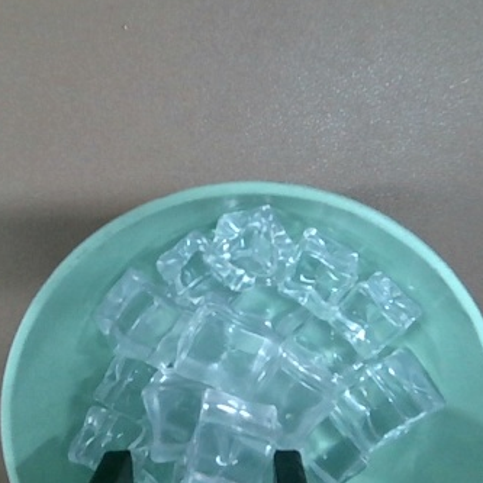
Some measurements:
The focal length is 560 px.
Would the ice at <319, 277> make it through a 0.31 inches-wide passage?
no

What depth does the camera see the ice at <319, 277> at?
approx. 6 inches

